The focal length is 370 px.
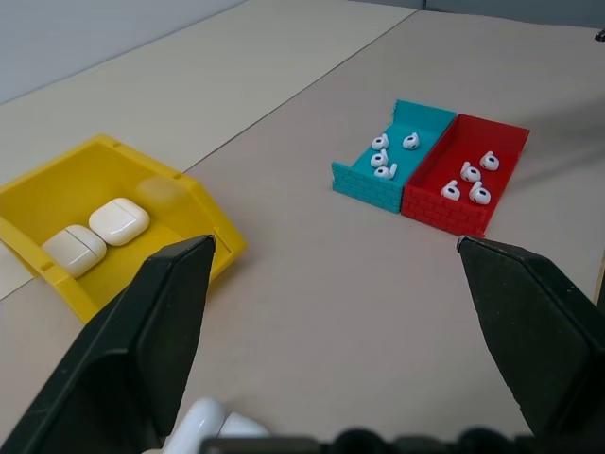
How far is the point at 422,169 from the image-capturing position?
13.30 inches

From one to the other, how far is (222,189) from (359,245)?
0.149 metres

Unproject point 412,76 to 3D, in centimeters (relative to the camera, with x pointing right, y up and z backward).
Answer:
(15.8, 21.8, -52.9)

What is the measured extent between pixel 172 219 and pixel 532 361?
28.7 centimetres

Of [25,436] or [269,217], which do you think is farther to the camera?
[269,217]

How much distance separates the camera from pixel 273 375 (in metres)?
0.237

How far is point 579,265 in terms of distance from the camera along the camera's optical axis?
275 millimetres

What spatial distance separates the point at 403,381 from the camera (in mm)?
227

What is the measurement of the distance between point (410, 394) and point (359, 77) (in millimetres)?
450

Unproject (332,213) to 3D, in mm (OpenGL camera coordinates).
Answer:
(27, 14, -335)

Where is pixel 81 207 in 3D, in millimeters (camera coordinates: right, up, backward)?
(-191, 18, -321)

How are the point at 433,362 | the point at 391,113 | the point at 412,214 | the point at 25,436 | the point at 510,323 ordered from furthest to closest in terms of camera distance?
the point at 391,113
the point at 412,214
the point at 433,362
the point at 510,323
the point at 25,436

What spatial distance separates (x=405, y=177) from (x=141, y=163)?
23.9cm

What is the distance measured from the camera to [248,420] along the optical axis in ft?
0.667

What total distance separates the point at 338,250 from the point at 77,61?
1.899 feet

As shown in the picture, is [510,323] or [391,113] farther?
[391,113]

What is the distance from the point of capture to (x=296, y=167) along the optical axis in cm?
38.9

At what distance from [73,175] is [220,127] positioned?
0.618ft

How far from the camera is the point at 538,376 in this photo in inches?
2.78

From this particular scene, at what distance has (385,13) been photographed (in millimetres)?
712

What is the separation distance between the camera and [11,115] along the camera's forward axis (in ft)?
1.695

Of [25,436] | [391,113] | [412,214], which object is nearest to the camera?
[25,436]
